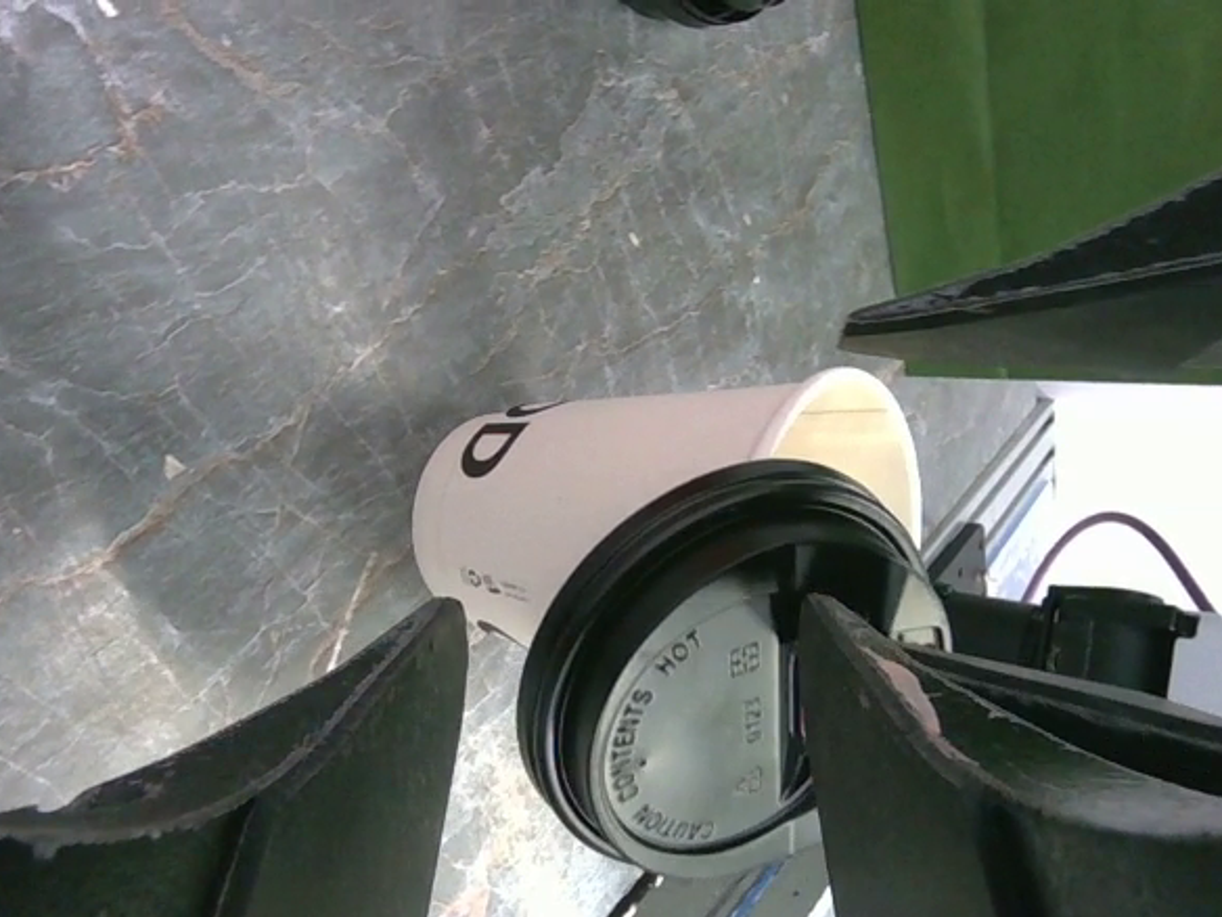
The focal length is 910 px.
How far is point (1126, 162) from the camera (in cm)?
38.0
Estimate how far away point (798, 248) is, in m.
0.389
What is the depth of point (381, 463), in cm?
23.3
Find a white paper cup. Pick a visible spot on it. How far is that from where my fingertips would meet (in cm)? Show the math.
Where the fingertips would meet: at (628, 618), depth ≈ 14.9 cm
White paper cup: at (542, 472), depth ≈ 20.3 cm
Ahead = object depth - fingertip depth = 20.3 - 14.9 = 5.4 cm
Right of the fingertips ≈ -2.0 cm
Down from the fingertips ≈ -2.6 cm
Straight-line distance = √(ahead² + right² + down²) = √(5.4² + (-2.0)² + (-2.6)²) = 6.3 cm
